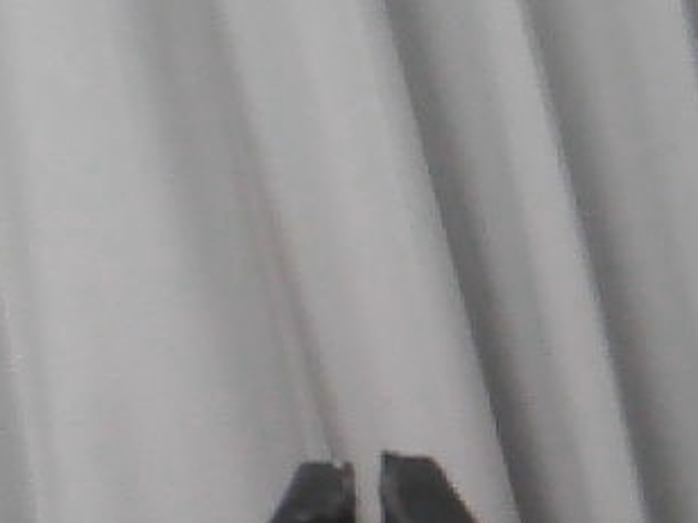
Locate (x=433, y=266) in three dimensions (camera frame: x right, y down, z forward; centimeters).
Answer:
(5.7, 0.3, 74.6)

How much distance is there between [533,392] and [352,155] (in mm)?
214

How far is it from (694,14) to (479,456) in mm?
405

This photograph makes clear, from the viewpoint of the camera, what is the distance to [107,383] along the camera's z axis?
26.87 inches

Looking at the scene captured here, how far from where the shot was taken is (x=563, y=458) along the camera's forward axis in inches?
30.95

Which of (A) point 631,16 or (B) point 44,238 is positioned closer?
(B) point 44,238

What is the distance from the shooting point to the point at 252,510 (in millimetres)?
688

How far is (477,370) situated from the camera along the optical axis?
2.486 feet

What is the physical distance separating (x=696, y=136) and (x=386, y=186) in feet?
0.838

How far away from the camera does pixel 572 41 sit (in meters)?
0.858

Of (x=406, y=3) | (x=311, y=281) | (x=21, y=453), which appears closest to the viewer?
(x=21, y=453)

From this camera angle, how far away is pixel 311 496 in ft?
0.328

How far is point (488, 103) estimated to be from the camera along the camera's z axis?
80.3 centimetres

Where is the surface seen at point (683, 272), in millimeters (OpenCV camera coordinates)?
(251, 9, 837)

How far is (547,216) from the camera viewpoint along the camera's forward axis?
781 mm

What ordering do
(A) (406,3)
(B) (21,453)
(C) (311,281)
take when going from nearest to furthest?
1. (B) (21,453)
2. (C) (311,281)
3. (A) (406,3)

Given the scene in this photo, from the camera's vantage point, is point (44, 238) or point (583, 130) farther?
point (583, 130)

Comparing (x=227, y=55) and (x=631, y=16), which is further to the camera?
(x=631, y=16)

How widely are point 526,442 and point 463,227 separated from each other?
161 mm

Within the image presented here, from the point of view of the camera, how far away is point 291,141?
2.490ft

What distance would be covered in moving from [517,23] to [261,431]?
0.342 metres

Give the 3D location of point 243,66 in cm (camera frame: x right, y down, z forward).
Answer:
(-7.2, -13.3, 76.2)

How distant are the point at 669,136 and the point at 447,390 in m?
0.273
